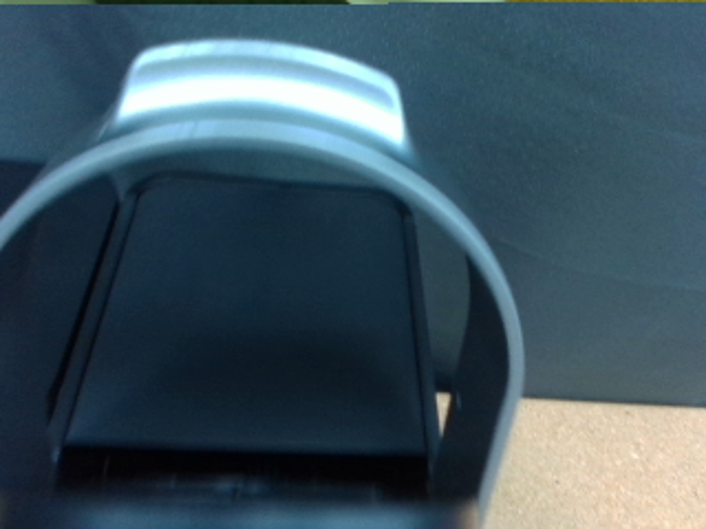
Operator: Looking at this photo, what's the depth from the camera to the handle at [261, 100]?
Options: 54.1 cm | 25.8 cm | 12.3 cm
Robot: 12.3 cm
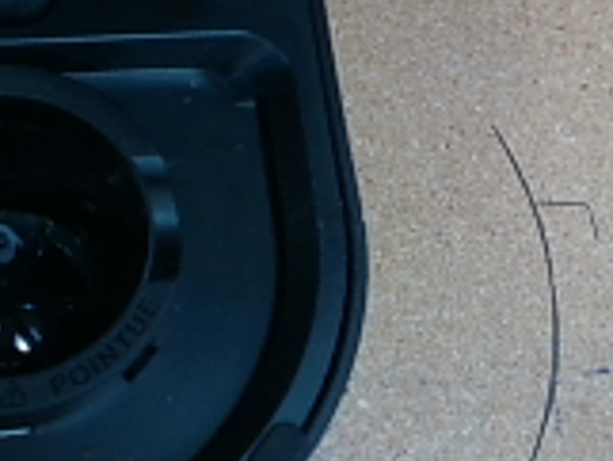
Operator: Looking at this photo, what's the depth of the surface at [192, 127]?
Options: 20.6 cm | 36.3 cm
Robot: 20.6 cm
